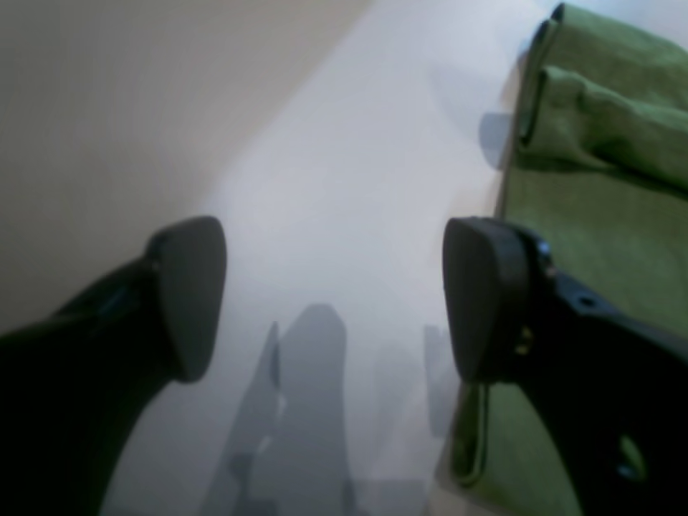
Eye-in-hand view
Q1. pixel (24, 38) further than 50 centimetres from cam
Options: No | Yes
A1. No

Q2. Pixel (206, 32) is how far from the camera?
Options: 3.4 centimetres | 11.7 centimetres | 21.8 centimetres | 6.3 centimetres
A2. 21.8 centimetres

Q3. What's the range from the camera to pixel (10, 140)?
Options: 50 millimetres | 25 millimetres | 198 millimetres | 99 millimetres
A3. 198 millimetres

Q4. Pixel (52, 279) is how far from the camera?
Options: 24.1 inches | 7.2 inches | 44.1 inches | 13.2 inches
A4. 7.2 inches

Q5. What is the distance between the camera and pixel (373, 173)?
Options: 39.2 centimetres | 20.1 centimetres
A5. 20.1 centimetres

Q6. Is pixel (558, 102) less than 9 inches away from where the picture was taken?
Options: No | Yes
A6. Yes

